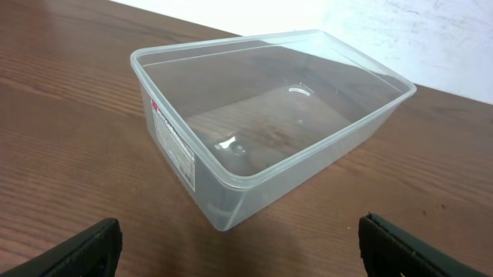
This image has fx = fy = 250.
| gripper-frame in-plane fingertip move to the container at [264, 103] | 2.6 centimeters to the right, 5.4 centimeters down |
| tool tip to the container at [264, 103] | 32.4 centimeters |
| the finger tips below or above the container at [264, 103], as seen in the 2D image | below |
